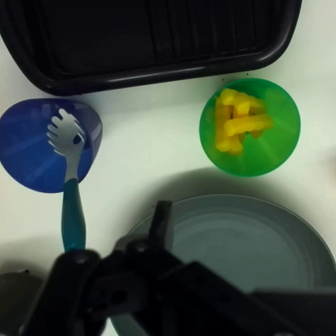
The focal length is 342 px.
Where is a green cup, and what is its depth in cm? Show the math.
Location: (271, 156)
Edge pixels: (199, 127), (300, 127)
Span in pixels = 300 - 199 = 101 px
True span ≈ 8.3 cm
Depth = focal length * true span / span in pixels = 342 * 8.3 / 101 = 28.1 cm
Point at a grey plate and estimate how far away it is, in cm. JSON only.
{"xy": [238, 243], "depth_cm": 38.5}
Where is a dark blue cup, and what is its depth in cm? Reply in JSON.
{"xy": [25, 144], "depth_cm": 30.6}
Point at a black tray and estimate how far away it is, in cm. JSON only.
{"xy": [149, 77], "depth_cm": 30.1}
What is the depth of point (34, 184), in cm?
28.8
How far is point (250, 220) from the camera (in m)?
0.37
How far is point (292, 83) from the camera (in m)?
0.33
